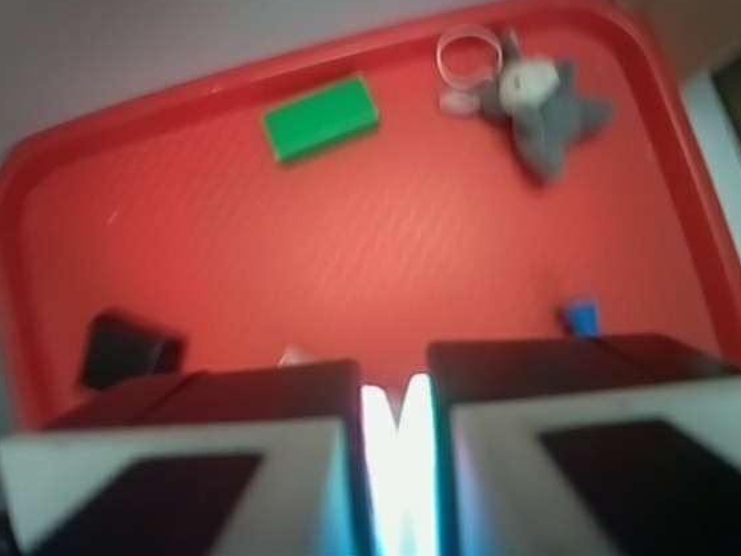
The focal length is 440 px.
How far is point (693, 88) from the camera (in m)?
0.258
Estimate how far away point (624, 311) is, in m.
0.244
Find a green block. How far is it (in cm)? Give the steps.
Position in the image: (318, 120)
Endpoints: (268, 140), (370, 99)
Apparent size = √((370 − 268)² + (140 − 99)²) = 110 px
Physical size ≈ 6.2 cm
Depth = focal length × physical size ÷ apparent size = 440 × 6.2 ÷ 110 = 24.8 cm
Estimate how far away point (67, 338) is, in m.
0.242
